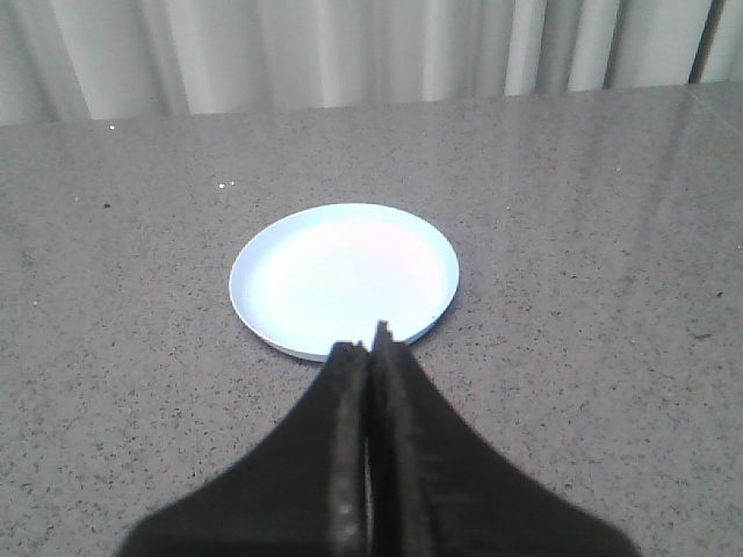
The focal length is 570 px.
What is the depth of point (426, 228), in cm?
49.9
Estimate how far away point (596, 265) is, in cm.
47.6
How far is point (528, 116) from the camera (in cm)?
69.6
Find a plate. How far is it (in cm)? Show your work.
Pixel: (333, 269)
Endpoints: (232, 301), (455, 256)
Apparent span = √((455 - 232)² + (301 - 256)²) = 227 px
True span ≈ 18.2 cm
Distance = focal length · true span / apparent span = 570 · 18.2 / 227 = 45.7 cm
